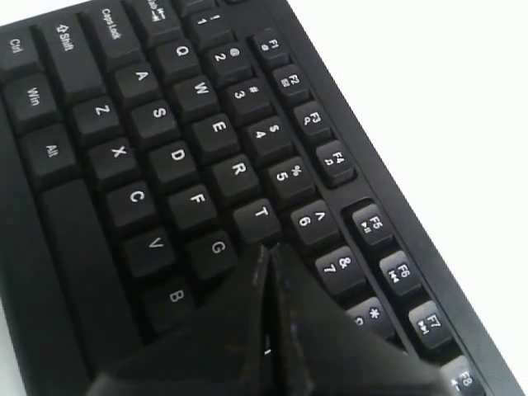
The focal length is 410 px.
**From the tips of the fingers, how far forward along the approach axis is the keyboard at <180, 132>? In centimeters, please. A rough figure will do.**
5cm along the approach axis.

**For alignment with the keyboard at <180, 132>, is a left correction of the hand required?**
yep

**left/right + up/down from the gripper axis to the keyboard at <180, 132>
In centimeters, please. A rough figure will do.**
Go 3cm left and 4cm up.

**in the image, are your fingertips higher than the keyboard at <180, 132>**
Nope.

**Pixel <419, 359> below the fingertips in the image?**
Yep.

